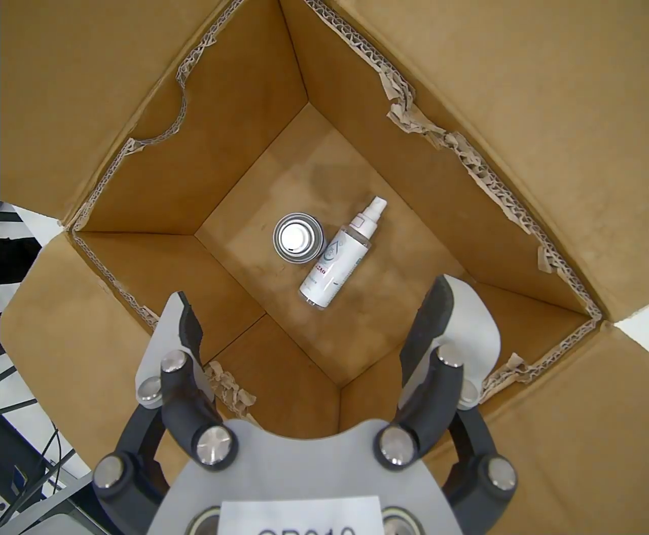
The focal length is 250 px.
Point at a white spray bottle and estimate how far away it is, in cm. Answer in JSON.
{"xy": [348, 247], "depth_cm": 26.6}
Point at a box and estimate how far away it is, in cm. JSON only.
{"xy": [168, 128], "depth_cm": 18.2}
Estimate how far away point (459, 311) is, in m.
0.08
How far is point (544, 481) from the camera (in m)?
0.14
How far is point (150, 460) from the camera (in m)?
0.07
